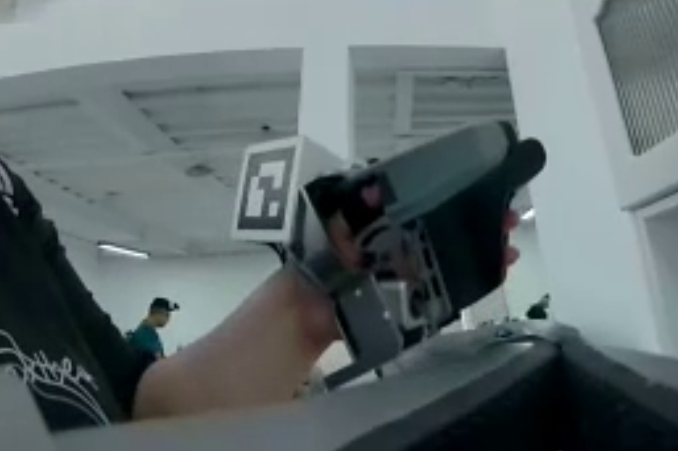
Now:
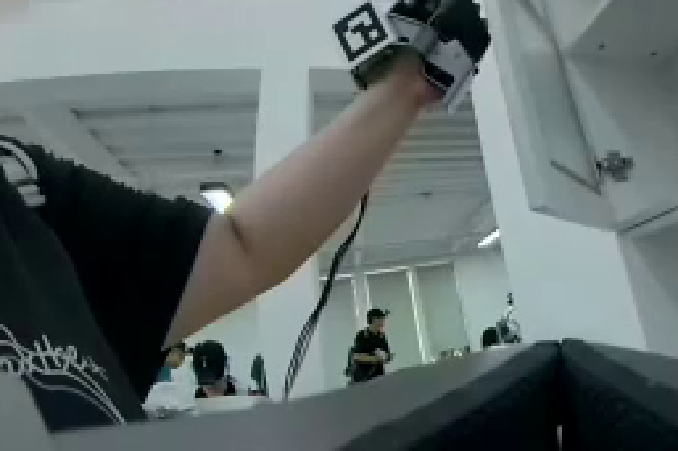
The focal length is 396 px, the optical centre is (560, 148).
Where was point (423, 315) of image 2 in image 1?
hidden
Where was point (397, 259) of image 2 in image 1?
hidden
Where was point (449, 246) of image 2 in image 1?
hidden
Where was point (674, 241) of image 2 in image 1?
out of view
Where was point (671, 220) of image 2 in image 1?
out of view
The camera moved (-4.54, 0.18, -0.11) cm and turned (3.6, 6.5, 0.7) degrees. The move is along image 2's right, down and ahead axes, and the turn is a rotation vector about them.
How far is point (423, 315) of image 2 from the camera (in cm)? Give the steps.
Match in image 1: hidden, so can't triangulate
Estimated depth ~ 543.8 cm
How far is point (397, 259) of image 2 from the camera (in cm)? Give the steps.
Match in image 1: hidden, so can't triangulate
Estimated depth ~ 527.5 cm
